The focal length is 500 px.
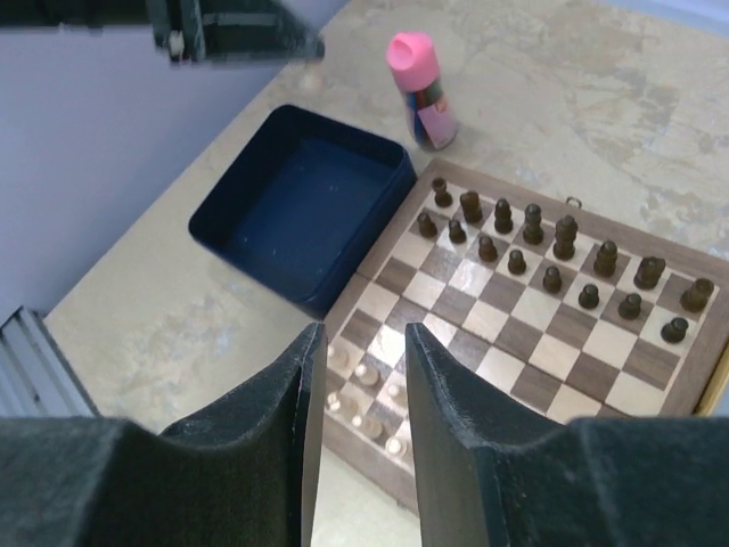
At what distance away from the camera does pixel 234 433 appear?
0.225ft

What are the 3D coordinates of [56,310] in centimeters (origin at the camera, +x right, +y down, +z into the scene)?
(-38.4, 4.6, 61.5)

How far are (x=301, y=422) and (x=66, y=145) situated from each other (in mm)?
594

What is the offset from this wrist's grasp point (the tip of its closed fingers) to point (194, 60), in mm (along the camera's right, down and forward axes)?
(-99, -141, 140)

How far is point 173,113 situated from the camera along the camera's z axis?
62.6 centimetres

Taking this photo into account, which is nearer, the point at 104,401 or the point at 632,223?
the point at 632,223

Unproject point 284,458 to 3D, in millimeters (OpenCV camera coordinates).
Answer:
(-12, 28, 75)

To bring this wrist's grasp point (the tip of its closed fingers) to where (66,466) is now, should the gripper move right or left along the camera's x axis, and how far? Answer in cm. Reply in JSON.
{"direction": "left", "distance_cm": 2.0}

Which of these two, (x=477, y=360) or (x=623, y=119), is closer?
(x=477, y=360)

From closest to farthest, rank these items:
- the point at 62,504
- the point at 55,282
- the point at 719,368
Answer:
the point at 62,504, the point at 719,368, the point at 55,282

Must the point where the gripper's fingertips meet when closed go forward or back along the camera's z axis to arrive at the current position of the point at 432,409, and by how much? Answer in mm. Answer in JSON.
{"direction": "back", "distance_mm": 64}

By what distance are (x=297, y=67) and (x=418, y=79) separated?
0.904 ft

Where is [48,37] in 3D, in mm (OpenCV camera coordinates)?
(-313, -234, 491)

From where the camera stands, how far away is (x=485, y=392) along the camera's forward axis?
90mm

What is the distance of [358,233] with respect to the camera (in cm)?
44.9

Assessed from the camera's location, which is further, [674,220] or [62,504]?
[674,220]

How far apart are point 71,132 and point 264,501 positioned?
61.4 cm

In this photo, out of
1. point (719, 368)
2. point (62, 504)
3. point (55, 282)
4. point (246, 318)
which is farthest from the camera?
point (55, 282)

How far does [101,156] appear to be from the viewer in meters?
0.59

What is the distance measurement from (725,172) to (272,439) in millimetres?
498

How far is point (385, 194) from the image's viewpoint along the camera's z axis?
45.7cm

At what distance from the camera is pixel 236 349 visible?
509 millimetres

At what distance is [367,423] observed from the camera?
16.09 inches

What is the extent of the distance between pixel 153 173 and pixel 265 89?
0.18 m

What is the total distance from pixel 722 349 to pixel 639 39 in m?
0.34

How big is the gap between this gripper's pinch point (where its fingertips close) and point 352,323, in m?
0.30

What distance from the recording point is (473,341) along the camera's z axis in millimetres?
409
